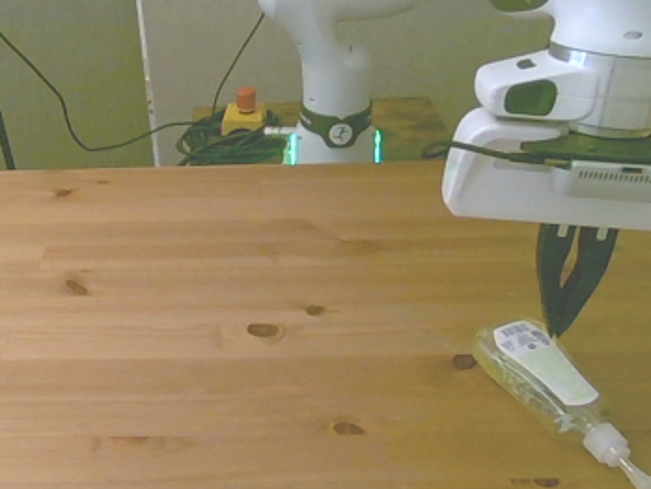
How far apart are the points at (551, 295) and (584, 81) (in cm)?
16.9
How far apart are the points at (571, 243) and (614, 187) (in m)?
0.050
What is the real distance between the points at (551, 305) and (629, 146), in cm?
13.4
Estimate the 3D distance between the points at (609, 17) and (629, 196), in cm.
12.8
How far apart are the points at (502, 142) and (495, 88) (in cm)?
4.5
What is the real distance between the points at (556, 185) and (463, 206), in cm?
6.3
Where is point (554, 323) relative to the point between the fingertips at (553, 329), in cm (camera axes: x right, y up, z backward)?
-0.5, 0.6, 1.4
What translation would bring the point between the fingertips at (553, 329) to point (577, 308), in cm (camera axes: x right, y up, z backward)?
0.8, 1.9, 2.2
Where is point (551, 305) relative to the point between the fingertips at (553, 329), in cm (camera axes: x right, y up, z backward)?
-1.0, 2.1, 1.9
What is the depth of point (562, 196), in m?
0.513
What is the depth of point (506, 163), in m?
0.511
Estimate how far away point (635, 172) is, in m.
0.500
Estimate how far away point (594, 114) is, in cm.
46.8
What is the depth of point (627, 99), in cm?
45.8
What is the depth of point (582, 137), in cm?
48.8
